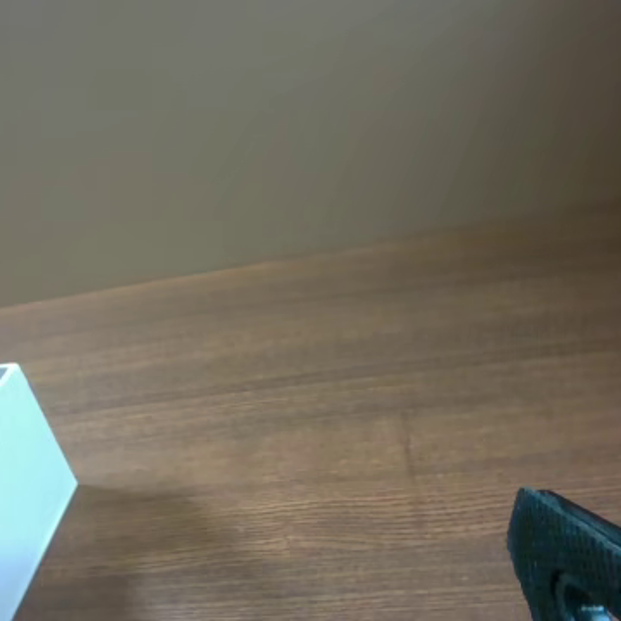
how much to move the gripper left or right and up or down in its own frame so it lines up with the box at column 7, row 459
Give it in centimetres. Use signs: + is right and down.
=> -14.1, 13.5
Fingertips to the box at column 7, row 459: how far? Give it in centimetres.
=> 26.3
